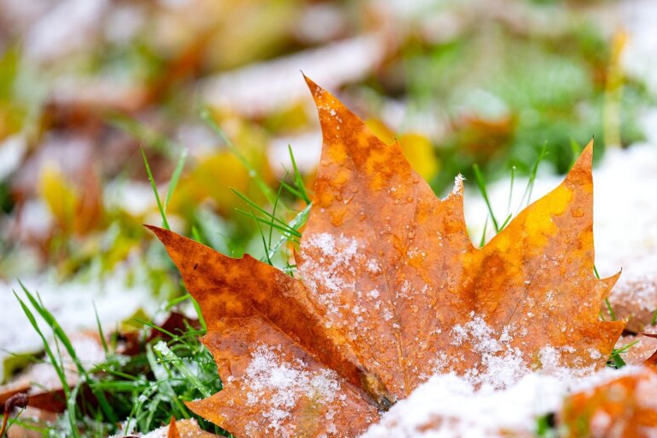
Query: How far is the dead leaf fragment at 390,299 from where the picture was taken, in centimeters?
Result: 33.8
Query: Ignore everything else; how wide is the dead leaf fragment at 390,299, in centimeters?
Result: 13.0
